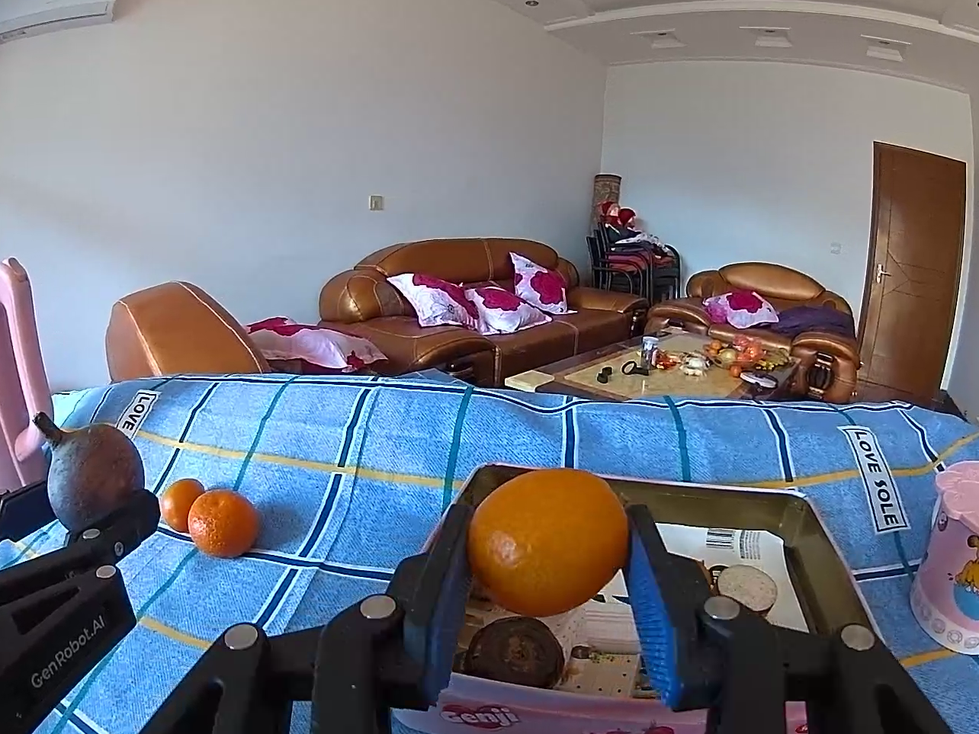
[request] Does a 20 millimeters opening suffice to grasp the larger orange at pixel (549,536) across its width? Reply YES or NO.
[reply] NO
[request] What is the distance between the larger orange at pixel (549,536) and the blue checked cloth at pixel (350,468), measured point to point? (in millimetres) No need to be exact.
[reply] 240 millimeters
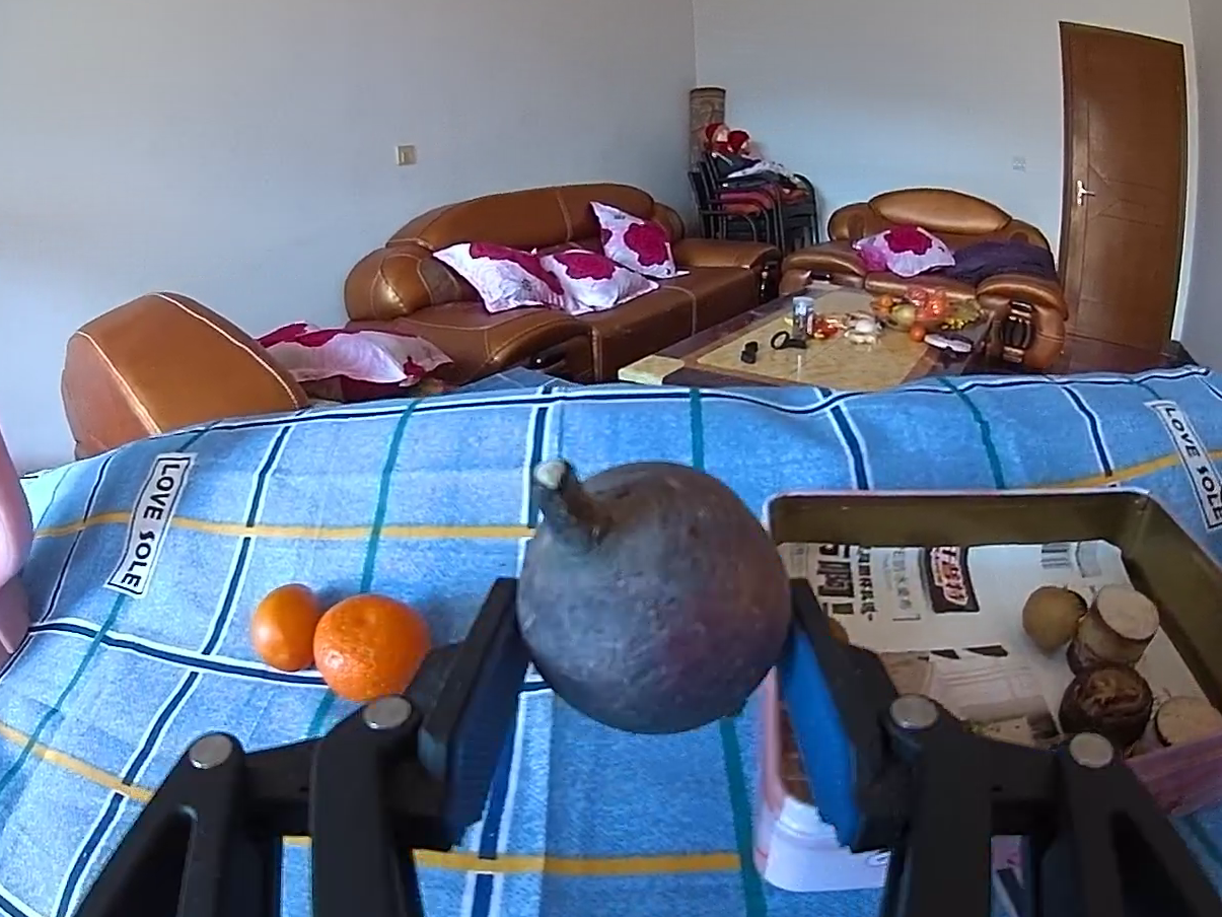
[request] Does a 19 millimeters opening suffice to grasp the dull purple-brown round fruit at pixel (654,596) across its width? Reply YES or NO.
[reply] NO
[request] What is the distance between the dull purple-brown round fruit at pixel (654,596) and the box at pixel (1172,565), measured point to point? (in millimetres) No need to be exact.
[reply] 267 millimeters
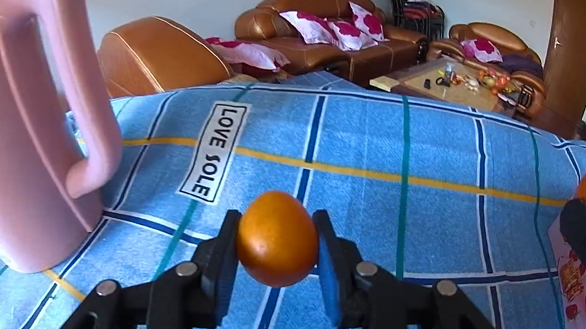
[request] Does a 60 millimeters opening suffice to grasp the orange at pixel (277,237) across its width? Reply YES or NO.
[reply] YES
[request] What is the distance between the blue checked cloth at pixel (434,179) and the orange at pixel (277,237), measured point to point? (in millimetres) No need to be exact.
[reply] 158 millimeters
